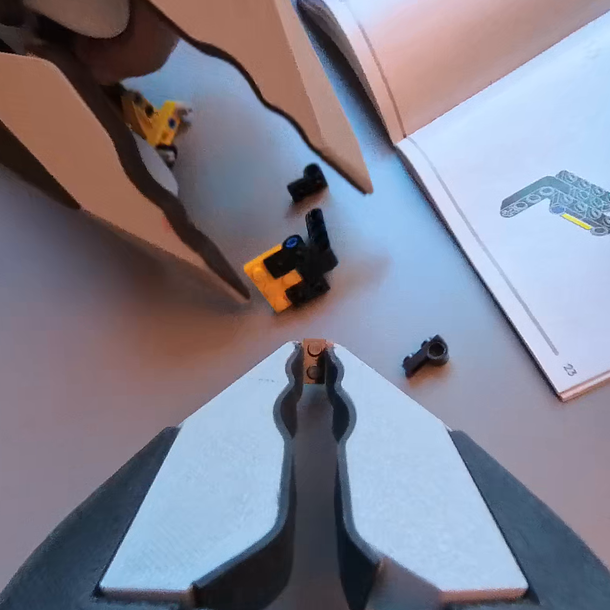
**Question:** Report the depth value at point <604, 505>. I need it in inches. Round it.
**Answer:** 4in

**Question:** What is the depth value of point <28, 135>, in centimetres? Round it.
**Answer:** 15cm

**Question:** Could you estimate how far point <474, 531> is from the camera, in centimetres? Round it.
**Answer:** 7cm

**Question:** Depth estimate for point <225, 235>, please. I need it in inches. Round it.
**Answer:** 8in

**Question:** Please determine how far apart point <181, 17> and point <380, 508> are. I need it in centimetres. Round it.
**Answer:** 14cm

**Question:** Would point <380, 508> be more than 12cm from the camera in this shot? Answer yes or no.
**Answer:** No

